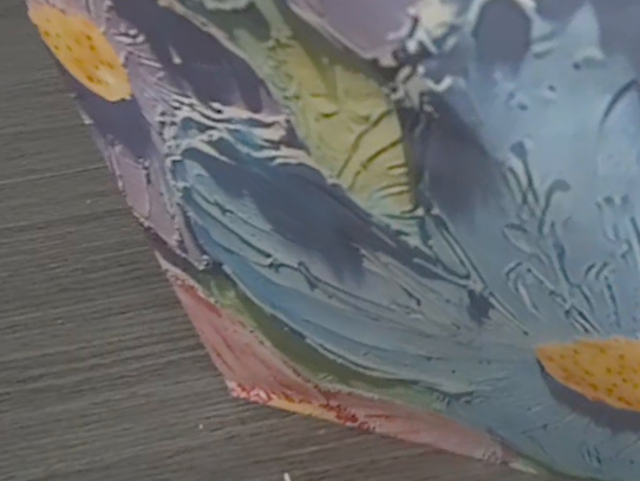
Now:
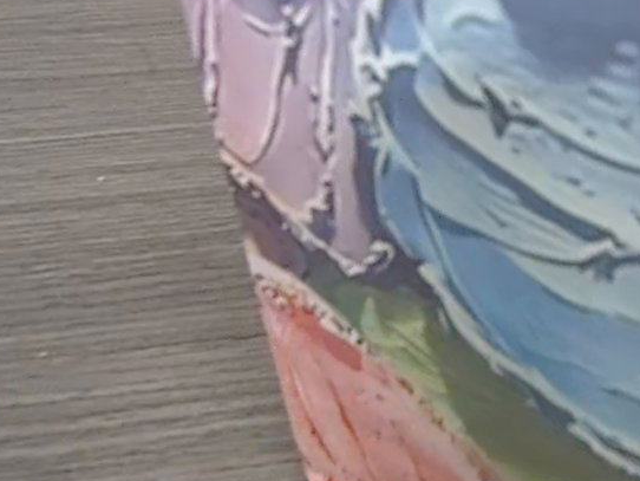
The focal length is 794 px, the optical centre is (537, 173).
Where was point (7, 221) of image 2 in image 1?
[27, 235]
